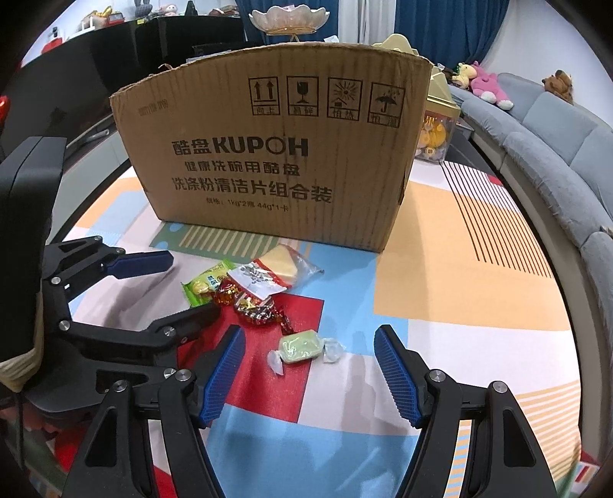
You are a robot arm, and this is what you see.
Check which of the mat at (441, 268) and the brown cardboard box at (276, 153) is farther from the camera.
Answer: the mat
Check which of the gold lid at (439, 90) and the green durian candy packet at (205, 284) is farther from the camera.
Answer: the gold lid
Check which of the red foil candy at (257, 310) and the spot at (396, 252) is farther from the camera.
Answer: the spot at (396, 252)
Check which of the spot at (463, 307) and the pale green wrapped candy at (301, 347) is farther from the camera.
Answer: the spot at (463, 307)
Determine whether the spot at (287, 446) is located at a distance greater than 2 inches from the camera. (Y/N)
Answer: Y
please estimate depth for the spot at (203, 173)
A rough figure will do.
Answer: 16 centimeters
